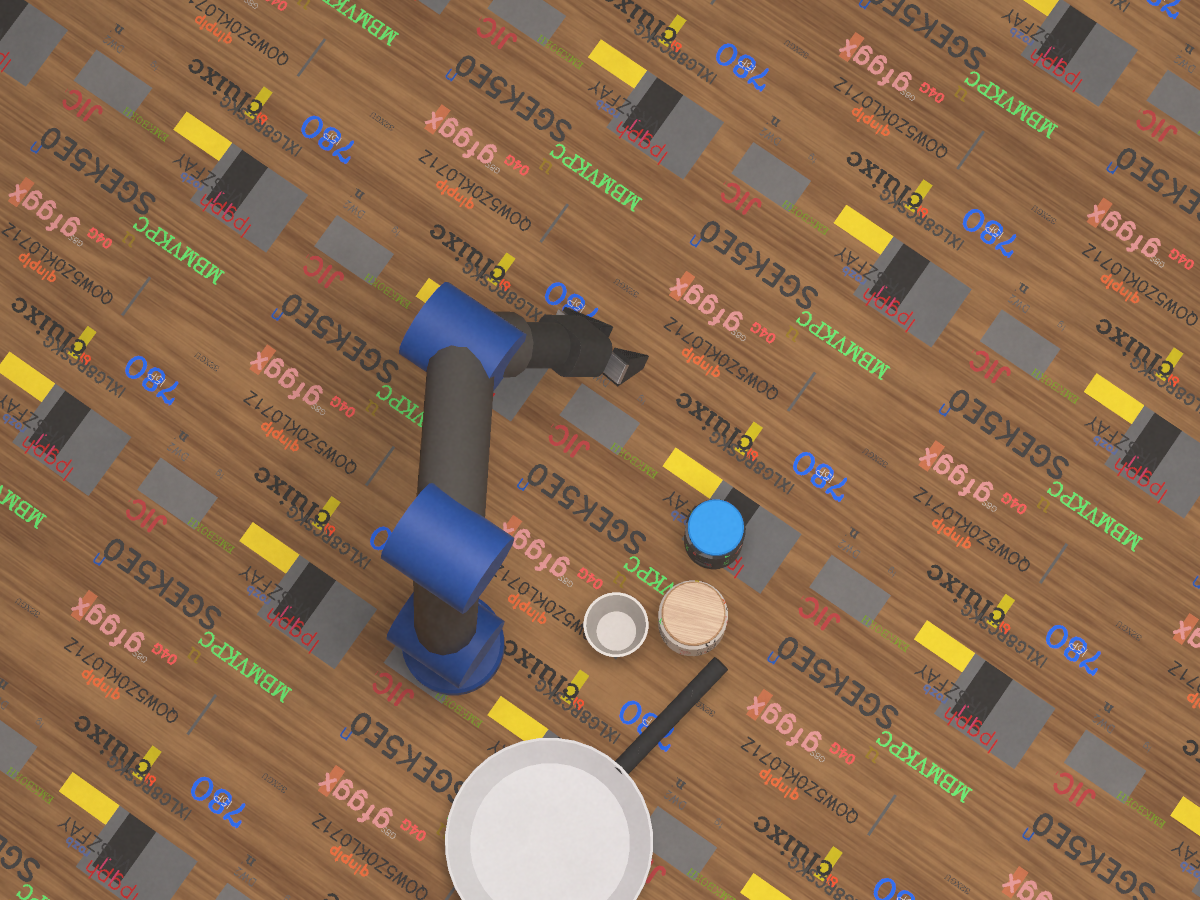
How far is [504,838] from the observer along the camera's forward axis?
370.7 centimetres

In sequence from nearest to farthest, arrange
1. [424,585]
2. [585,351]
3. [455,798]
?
[424,585] < [585,351] < [455,798]

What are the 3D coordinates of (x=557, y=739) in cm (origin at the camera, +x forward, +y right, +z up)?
(368.3, -4.9, -33.5)

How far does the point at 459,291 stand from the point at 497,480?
0.52m

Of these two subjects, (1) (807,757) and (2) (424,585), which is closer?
(2) (424,585)

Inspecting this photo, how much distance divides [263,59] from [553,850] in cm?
101.6

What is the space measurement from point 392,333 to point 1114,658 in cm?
93.7

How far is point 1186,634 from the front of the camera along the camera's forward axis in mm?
3740

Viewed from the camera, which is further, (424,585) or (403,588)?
(403,588)

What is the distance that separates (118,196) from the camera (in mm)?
3836

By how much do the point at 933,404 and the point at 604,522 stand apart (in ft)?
1.36

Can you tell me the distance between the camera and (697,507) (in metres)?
3.65

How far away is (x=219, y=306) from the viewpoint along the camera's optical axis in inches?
150.13

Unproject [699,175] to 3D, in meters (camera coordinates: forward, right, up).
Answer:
(3.832, 0.120, 0.330)

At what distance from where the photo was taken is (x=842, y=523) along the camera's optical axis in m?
3.76

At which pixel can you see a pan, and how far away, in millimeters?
(560, 817), 3710 millimeters

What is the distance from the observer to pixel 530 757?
370.7 cm

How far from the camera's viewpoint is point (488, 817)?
3711 millimetres
